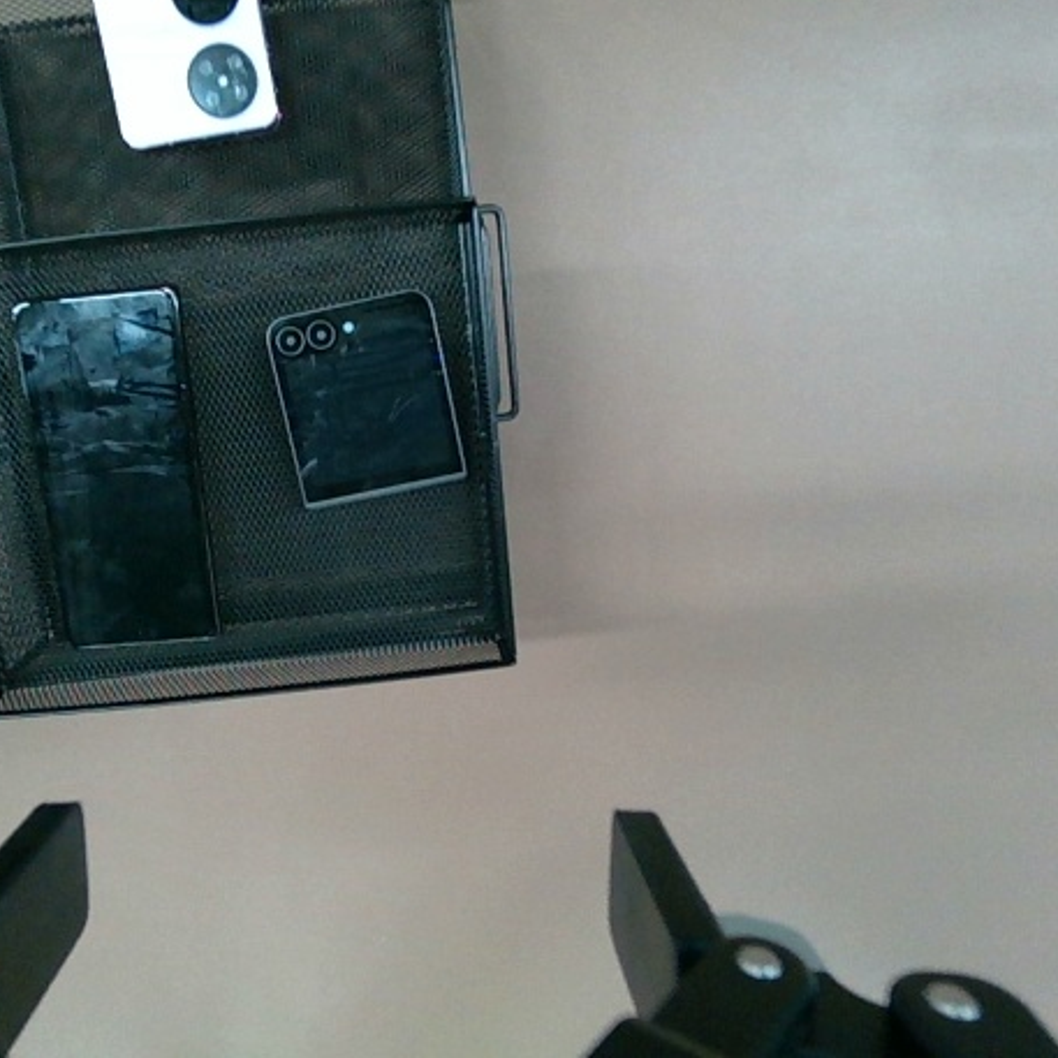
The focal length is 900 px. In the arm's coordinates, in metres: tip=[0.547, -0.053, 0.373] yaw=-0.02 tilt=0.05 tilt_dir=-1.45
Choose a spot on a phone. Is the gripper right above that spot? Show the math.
Phone: at (103, 364)
Spot straight below the gripper: (387, 505)
Offset right in the image ≈ -0.119 m
Offset up in the image ≈ 0.085 m
Image right, in the arm's axes = (cos(yaw), sin(yaw)) = (cos(-0.02), sin(-0.02)) = (1.000, -0.020)
Image up, in the arm's axes = (-sin(yaw), cos(yaw)) = (0.020, 1.000)
Move = offset right × image right + offset up × image up = -0.119 × (1.000, -0.020) + 0.085 × (0.020, 1.000) = (-0.117, 0.087) m
New position = tip + move = (0.547, -0.053) + (-0.117, 0.087) = (0.430, 0.034) m
Length of the move = √((-0.117)² + 0.087²) = 0.146 m
Lined up (within 0.02 m)? 0.146 ≥ 0.02, so no
